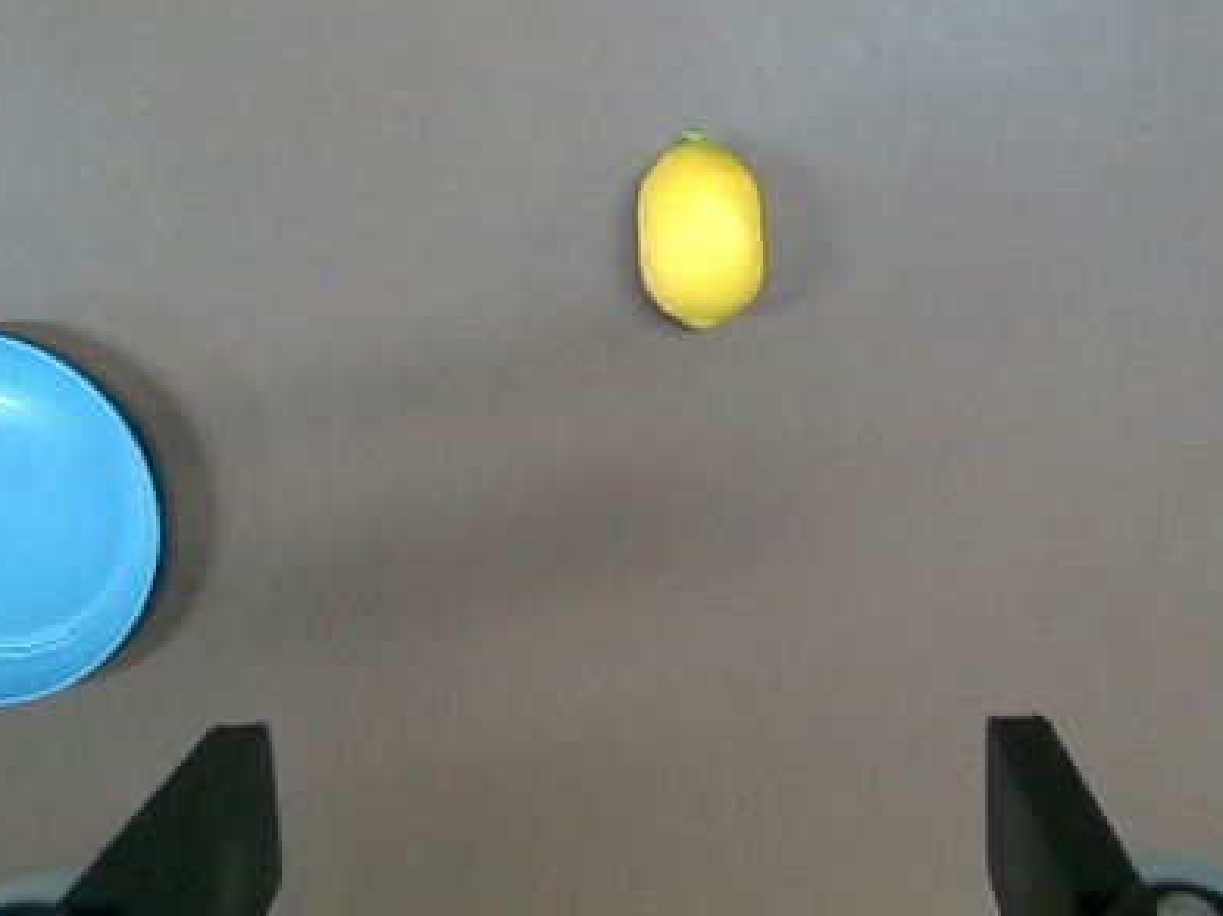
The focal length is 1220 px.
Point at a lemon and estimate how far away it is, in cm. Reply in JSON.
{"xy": [702, 232], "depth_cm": 55.0}
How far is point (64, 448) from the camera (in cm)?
61.3
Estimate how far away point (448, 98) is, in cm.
60.2
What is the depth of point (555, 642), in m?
0.637
